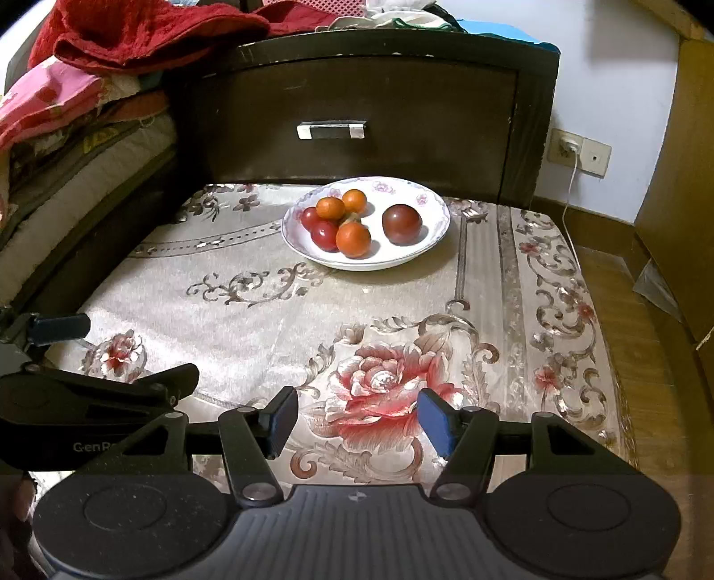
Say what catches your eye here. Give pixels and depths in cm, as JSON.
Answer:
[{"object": "piled tomatoes", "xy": [352, 239], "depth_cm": 31.2}]

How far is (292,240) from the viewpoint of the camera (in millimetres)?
328

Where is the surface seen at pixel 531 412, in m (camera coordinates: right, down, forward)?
(0.123, 0.071, 0.206)

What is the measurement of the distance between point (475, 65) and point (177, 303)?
1.376ft

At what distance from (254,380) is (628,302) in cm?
85.1

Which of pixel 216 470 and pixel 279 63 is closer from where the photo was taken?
pixel 216 470

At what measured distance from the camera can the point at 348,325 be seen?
28.1cm

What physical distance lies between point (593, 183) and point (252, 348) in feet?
2.807

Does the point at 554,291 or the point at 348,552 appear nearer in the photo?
the point at 348,552

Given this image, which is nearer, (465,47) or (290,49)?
(465,47)

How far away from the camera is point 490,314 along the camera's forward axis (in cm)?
27.4

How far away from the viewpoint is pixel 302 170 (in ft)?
1.441

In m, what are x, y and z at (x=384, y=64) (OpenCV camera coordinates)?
(0.030, -0.288, 0.301)

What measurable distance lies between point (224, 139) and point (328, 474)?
0.471m

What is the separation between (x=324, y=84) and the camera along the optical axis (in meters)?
0.336

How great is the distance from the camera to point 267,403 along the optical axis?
0.234 metres

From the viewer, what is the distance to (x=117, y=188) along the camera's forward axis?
1.157 ft

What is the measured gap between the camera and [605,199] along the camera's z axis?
651mm
